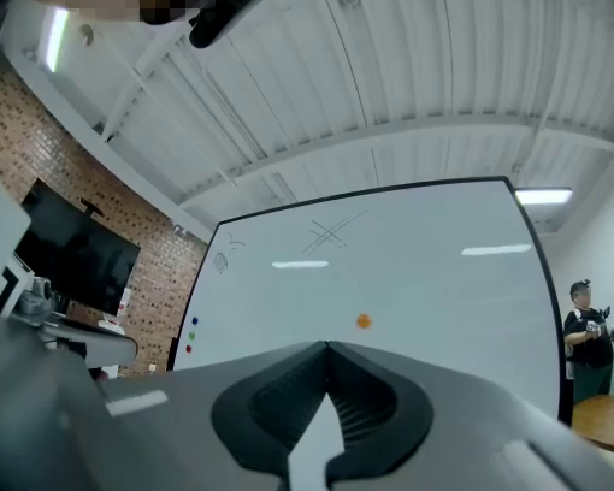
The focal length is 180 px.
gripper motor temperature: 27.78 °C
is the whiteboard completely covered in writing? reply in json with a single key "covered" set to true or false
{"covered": false}
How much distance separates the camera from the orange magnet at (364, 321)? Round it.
About 38cm.
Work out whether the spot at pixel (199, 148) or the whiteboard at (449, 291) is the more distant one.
The spot at pixel (199, 148) is farther.
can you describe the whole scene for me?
a large dark-framed whiteboard with a few faint marks and some coloured dots fills the middle, under a white ribbed ceiling with bright lights. on the left there's a brick wall with a dark screen, and on the right a person in a dark top stands near a round wooden table. grey and black gripper parts take up the bottom of the view.
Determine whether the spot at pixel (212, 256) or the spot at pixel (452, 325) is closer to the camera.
Should be the spot at pixel (452, 325).
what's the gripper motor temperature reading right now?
27.78 °C
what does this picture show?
it's a wide-angle view past a gripper toward a big whiteboard in a room with a brick wall, a dark screen and a white ribbed ceiling.
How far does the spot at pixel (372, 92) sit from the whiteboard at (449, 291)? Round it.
That's roughly 175cm.
